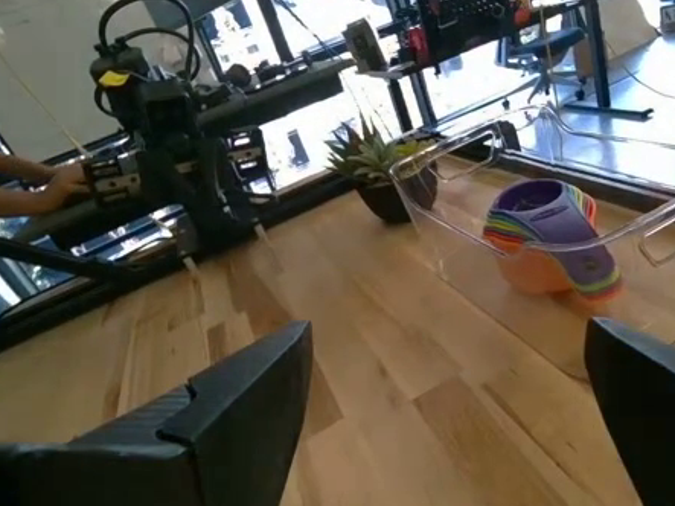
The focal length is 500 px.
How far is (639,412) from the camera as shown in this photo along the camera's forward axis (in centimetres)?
7.9

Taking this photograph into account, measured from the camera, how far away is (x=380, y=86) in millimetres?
3262

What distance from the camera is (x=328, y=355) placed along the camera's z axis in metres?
0.419

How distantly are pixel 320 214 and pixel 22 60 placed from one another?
3.140m

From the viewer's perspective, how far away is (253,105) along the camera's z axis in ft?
3.611

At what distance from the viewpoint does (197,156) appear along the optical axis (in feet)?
1.861

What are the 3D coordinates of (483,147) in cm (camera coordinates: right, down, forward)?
(20.8, -15.1, 68.1)

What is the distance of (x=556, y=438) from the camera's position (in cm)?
26.4

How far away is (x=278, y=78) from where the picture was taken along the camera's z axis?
1205 millimetres

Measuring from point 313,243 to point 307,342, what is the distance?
0.548 meters

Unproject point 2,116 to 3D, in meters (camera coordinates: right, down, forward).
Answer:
(-1.943, -0.799, 3.174)

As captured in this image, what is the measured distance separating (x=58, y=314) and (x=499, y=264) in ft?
2.072

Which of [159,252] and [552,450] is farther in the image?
[159,252]

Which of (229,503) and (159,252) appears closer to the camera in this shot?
(229,503)

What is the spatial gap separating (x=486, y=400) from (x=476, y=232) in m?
0.235

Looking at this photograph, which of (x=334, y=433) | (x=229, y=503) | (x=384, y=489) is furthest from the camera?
(x=334, y=433)

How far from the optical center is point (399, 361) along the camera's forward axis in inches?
14.77

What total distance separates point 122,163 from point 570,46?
151.67 inches

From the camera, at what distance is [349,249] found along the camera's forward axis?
23.16 inches

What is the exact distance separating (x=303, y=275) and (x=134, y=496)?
0.525 m

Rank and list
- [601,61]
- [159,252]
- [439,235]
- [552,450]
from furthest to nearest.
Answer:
1. [601,61]
2. [159,252]
3. [439,235]
4. [552,450]

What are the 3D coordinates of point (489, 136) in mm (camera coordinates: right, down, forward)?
(221, -169, 692)
